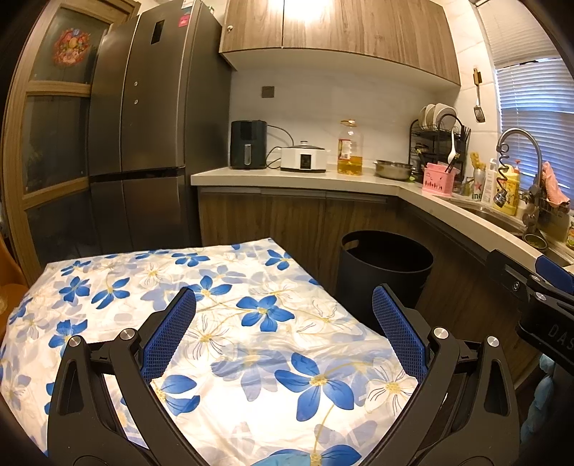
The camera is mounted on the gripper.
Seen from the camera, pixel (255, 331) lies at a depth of 303 mm.
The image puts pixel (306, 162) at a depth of 1135 mm.
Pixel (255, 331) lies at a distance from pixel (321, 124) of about 1387 mm.
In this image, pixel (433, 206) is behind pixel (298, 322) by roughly 265 mm.
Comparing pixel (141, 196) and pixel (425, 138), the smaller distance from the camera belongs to pixel (141, 196).
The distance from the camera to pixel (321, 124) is 1350 mm.
